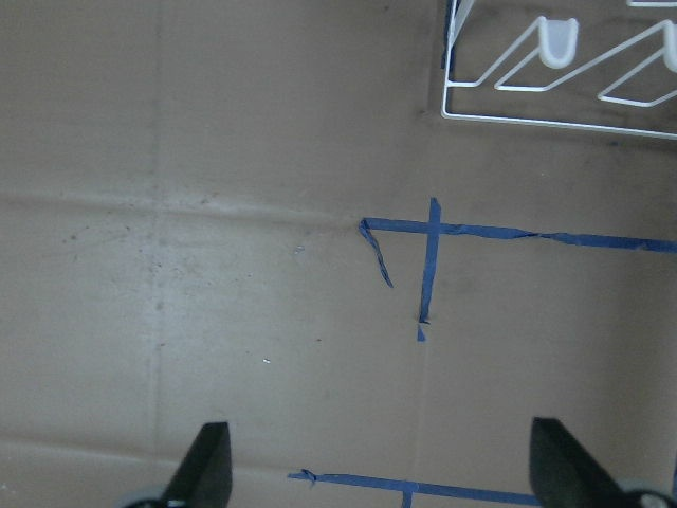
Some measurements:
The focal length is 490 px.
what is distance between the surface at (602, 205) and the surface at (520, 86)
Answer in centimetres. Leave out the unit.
12.4
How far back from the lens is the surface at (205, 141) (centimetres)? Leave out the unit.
44.0
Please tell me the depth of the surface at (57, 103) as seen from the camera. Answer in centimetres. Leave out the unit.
44.5
